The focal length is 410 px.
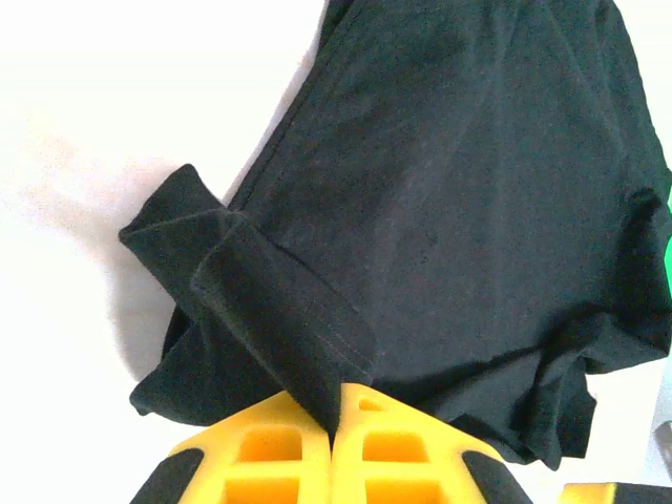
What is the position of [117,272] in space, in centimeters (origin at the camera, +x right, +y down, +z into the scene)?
(-6.9, 0.6, 13.3)

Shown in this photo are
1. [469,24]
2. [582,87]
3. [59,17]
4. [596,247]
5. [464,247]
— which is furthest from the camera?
[596,247]

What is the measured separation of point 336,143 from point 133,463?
0.142m

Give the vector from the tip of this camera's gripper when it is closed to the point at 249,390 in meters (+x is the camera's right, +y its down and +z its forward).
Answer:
(-0.027, 0.010, 0.040)

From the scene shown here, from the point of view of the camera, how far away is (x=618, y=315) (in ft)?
1.297

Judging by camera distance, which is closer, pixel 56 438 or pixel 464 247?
pixel 56 438

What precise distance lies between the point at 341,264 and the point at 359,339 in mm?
37

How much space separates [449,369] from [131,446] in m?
0.176

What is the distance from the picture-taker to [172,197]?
136 mm

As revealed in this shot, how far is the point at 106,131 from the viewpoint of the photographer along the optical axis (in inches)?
5.01

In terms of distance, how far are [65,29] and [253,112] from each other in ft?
0.205

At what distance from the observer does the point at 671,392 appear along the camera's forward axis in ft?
2.140

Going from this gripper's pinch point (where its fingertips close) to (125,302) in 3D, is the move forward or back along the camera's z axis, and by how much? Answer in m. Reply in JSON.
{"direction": "forward", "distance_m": 0.042}

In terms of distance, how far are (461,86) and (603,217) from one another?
0.255 metres

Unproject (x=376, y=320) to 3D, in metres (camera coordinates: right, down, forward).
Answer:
(0.023, 0.031, 0.200)

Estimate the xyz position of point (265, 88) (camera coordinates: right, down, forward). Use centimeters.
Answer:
(-2.5, -6.5, 16.0)

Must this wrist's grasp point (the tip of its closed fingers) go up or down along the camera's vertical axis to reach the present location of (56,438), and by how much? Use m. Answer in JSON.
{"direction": "down", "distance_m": 0.023}

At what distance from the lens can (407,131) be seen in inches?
7.30

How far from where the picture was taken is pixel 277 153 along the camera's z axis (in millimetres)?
161

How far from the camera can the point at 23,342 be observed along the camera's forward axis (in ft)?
0.392

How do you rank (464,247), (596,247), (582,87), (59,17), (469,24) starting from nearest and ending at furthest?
1. (59,17)
2. (469,24)
3. (464,247)
4. (582,87)
5. (596,247)

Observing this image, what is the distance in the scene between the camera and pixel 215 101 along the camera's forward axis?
0.148m

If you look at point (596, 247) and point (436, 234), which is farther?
point (596, 247)

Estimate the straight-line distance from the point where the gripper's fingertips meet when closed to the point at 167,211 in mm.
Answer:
83

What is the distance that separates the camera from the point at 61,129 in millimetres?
120

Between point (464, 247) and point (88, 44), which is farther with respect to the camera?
point (464, 247)

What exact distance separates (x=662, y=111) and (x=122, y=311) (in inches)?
23.55
